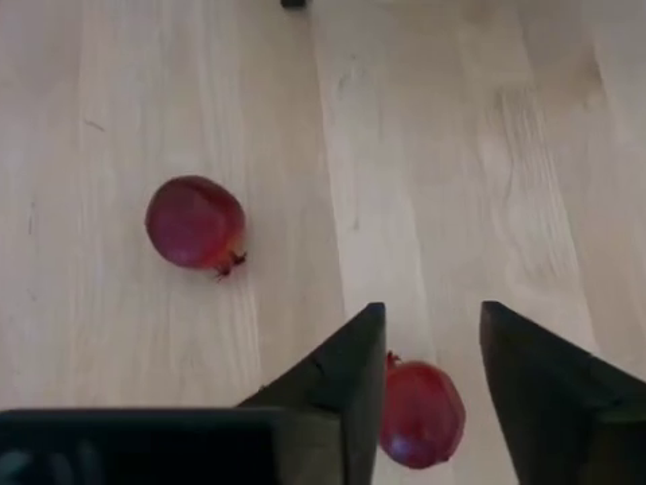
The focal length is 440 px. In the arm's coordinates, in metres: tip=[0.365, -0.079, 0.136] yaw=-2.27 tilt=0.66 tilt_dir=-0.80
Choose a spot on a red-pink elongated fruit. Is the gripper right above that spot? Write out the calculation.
Red-pink elongated fruit: at (194, 214)
Spot straight below the gripper: (389, 350)
Error right in the image ≈ -0.096 m
Error up in the image ≈ 0.059 m
Image right, in the arm's axes = (cos(yaw), sin(yaw)) = (cos(-2.27), sin(-2.27)) = (-0.644, -0.765)
Image up, in the arm's axes = (-sin(yaw), cos(yaw)) = (0.765, -0.644)
Move = error right * image right + error up * image up = -0.096 * (-0.644, -0.765) + 0.059 * (0.765, -0.644) = (0.107, 0.035) m
Target = tip + move = (0.365, -0.079) + (0.107, 0.035) = (0.472, -0.044) m
Distance to move = sqrt(0.107^2 + 0.035^2) = 0.113 m
Lined up (within 0.02 m)? 0.113 >= 0.02, so no
